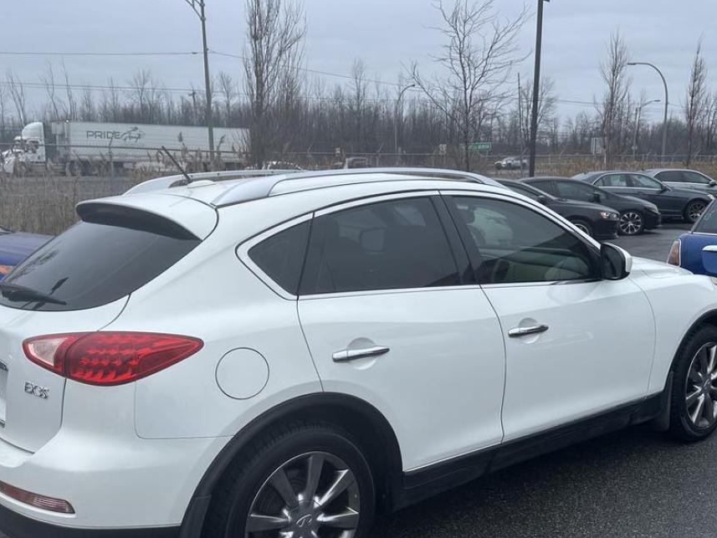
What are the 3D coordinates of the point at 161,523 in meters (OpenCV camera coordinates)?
(-0.68, 0.88, 2.65)

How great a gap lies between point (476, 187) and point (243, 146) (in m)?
11.1

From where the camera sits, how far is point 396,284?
11.0ft

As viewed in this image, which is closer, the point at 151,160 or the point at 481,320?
the point at 481,320

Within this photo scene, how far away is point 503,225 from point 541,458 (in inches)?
61.0

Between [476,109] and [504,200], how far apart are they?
13043 mm

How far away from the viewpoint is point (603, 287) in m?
4.17

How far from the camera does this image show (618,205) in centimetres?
1922

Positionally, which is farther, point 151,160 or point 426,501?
point 151,160

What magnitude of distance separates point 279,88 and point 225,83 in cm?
3232

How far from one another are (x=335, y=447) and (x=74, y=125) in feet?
127

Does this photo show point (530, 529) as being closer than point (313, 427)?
No

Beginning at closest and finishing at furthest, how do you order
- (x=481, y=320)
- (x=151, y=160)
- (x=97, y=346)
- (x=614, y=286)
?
1. (x=97, y=346)
2. (x=481, y=320)
3. (x=614, y=286)
4. (x=151, y=160)

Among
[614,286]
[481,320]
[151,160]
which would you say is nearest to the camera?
[481,320]

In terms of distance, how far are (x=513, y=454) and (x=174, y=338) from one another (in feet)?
6.00

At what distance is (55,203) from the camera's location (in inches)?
540

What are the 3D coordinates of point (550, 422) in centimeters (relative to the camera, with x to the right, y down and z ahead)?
(94, 76, 381)

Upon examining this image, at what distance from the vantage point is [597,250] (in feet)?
13.8

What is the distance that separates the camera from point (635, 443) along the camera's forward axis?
15.9 feet

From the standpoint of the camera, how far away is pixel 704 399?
15.9 ft

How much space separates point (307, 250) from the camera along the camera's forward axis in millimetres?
3168

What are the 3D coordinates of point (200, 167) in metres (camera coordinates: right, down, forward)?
(-3.27, -2.09, 15.95)

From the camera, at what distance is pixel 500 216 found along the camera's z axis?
3.91 metres
